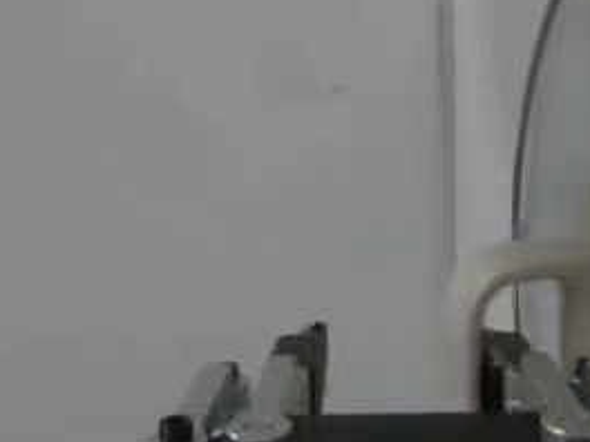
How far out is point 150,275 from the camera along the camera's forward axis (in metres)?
0.455

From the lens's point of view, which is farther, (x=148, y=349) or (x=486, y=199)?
(x=148, y=349)

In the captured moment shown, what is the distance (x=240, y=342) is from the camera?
0.469 metres

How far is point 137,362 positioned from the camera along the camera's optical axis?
46.8 centimetres

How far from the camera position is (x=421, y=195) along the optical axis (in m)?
0.451

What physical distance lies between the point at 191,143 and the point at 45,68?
0.090m

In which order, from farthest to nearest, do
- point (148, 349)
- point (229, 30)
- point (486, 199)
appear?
point (148, 349)
point (229, 30)
point (486, 199)

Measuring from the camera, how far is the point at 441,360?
48.0cm

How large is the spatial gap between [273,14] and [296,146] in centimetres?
7.8

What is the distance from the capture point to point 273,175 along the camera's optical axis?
444mm

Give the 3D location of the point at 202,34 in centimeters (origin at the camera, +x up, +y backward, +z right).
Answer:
(10.7, -42.1, -5.2)

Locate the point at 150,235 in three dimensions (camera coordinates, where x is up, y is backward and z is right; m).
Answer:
(-0.008, -0.449, -0.085)

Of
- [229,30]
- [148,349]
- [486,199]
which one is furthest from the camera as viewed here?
[148,349]

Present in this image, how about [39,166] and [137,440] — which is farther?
[137,440]

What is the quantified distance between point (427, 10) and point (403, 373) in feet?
0.758

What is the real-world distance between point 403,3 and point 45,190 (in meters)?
0.236

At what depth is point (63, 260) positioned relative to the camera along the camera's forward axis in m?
0.449

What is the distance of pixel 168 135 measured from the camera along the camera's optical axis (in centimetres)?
43.4

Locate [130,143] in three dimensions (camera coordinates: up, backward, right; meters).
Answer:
(0.045, -0.434, -0.094)

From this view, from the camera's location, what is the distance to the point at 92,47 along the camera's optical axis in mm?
419

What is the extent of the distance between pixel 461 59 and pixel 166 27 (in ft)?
0.553

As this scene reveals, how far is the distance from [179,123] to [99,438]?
205 millimetres

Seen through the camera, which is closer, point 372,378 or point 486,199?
point 486,199
